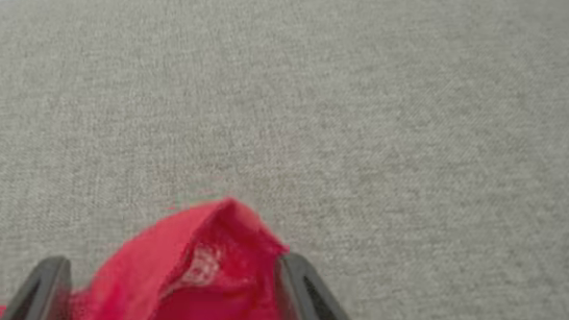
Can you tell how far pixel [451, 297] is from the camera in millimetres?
Approx. 110 millimetres.

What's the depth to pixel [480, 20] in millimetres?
Approx. 198 millimetres.

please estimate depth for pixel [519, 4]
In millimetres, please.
Approx. 207 millimetres.

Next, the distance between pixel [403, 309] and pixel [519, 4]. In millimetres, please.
Approx. 141 millimetres.

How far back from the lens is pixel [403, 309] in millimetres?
Approx. 108 millimetres.

